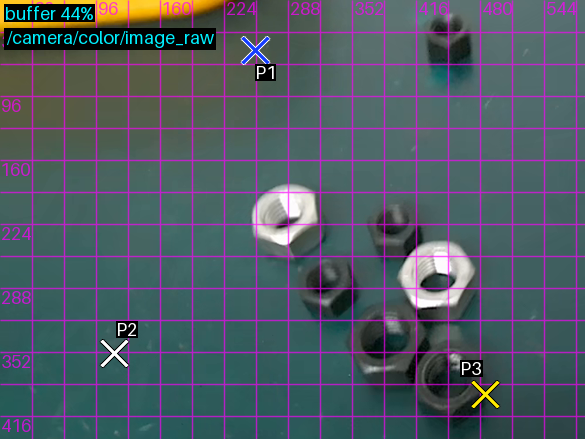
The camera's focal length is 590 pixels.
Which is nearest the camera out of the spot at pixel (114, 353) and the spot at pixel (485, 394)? the spot at pixel (485, 394)
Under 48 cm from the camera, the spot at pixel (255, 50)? yes
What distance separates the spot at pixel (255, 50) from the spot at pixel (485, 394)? roughly 21.6 cm
